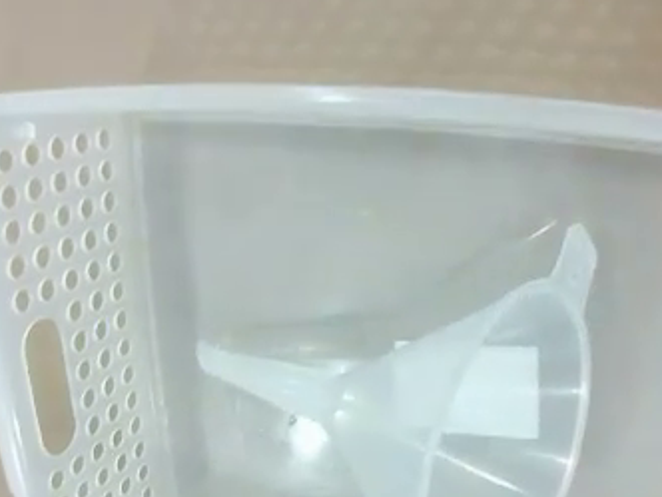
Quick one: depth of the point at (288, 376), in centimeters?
~27.1 centimeters.
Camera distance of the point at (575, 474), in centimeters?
~23.7 centimeters.
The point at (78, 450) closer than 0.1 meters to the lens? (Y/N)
N.
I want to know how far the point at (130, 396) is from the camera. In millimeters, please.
~289 millimeters.
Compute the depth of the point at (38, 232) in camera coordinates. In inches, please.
~9.2 inches.
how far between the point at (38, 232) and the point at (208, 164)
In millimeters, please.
~66 millimeters.
